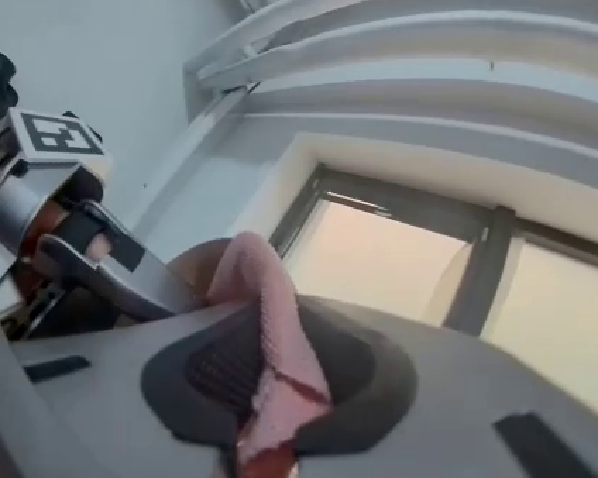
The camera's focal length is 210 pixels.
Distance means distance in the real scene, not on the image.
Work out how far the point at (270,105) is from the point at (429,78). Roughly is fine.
About 991 millimetres.
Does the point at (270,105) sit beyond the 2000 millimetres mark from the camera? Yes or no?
No.
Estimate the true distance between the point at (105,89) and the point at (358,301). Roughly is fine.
About 1935 millimetres.
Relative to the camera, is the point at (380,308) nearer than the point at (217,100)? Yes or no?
Yes.
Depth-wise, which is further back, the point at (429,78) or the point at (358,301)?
The point at (358,301).
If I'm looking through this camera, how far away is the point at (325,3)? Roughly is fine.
About 431 millimetres.
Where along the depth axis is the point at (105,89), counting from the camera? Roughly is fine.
About 853 millimetres.
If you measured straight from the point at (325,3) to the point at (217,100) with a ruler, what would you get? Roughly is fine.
About 1015 millimetres.
